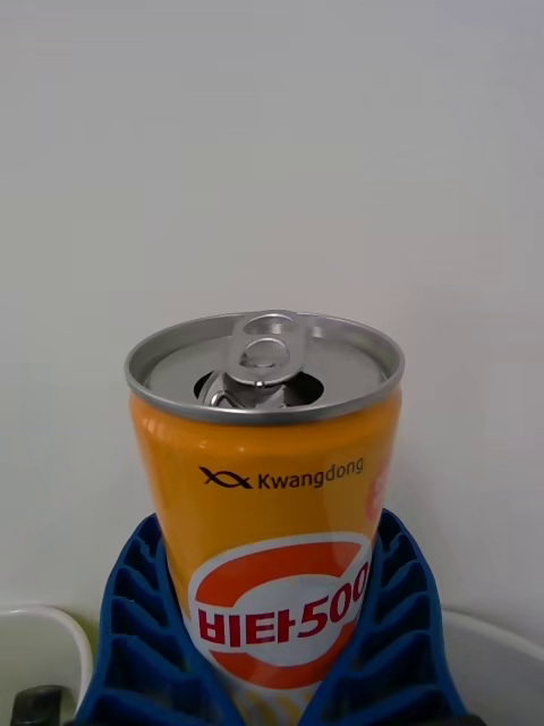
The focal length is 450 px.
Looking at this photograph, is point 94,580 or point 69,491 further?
point 94,580

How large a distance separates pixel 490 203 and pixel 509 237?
0.015 m

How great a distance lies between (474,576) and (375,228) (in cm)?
17.0

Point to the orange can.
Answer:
(272, 499)

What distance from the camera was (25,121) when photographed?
0.188 metres

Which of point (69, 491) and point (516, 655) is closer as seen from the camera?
point (516, 655)

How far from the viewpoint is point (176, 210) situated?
191mm

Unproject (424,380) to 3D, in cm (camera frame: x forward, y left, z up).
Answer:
(19.1, -6.6, -0.7)

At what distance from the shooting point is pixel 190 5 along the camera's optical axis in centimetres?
16.9

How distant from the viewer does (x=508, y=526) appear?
0.200 metres

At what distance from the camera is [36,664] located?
0.289m

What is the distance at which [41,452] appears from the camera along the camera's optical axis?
243mm

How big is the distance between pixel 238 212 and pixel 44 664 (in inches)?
12.13

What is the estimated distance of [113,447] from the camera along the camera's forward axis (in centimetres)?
23.4

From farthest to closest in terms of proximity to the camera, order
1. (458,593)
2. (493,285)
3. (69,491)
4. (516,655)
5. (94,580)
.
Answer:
(94,580) → (69,491) → (458,593) → (516,655) → (493,285)

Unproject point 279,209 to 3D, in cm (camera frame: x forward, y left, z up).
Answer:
(18.5, -0.4, 6.5)

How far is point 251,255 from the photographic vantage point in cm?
19.3

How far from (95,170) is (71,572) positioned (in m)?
0.232
